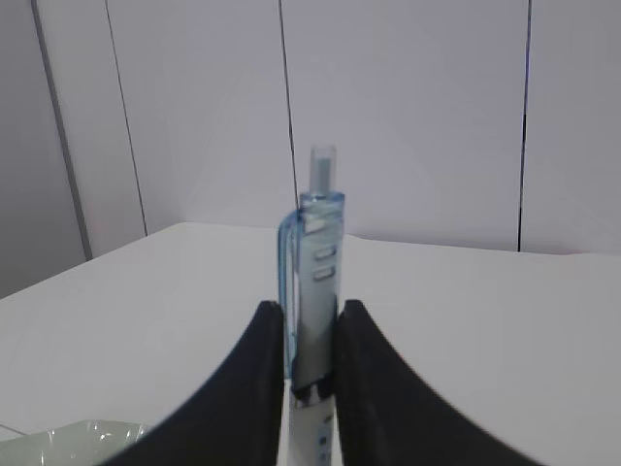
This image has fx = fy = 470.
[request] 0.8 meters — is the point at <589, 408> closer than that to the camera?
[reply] yep
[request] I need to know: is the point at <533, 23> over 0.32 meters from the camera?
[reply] yep
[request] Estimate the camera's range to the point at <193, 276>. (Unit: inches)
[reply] 29.7 inches
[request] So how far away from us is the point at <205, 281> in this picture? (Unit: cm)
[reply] 72.9 centimeters
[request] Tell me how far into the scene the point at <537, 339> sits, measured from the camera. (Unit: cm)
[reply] 51.3 centimeters
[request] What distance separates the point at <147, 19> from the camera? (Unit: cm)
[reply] 93.5 centimeters
